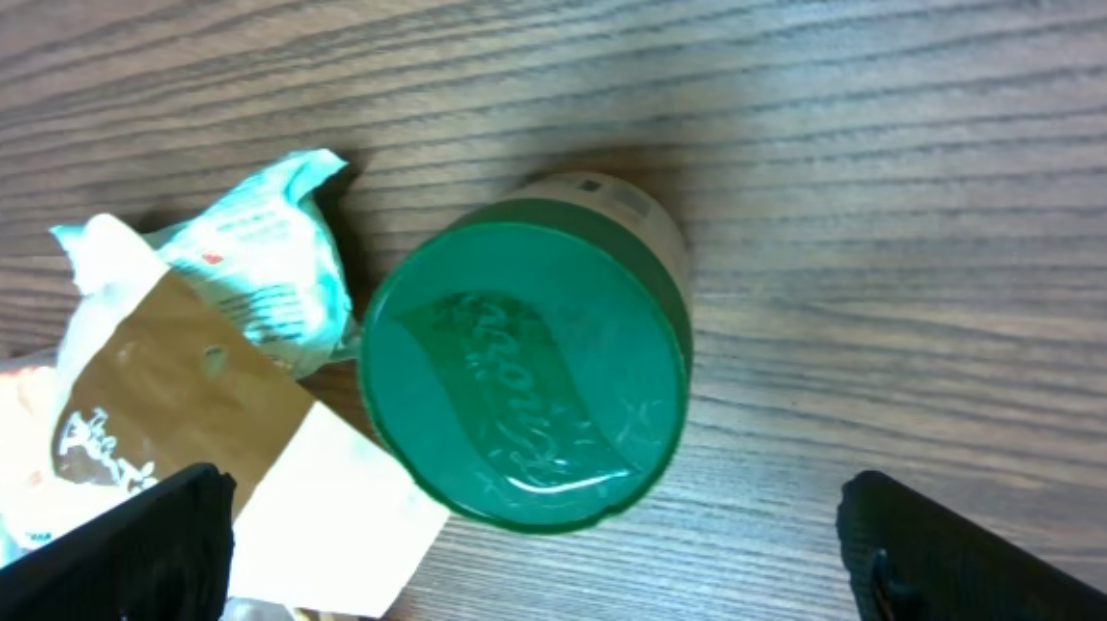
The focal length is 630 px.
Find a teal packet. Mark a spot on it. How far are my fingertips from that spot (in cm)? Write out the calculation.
Where the fingertips would meet: at (550, 501), depth ≈ 9.5 cm
Teal packet: at (251, 253), depth ≈ 18.2 cm
Forward = object depth - fingertip depth = 18.2 - 9.5 = 8.7 cm
Right of the fingertips ≈ -8.7 cm
Down from the fingertips ≈ -4.0 cm
Straight-line distance = √(forward² + right² + down²) = √(8.7² + (-8.7)² + (-4.0)²) = 12.9 cm
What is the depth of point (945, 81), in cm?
16.6
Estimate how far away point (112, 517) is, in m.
0.073
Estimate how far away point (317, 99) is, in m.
0.205
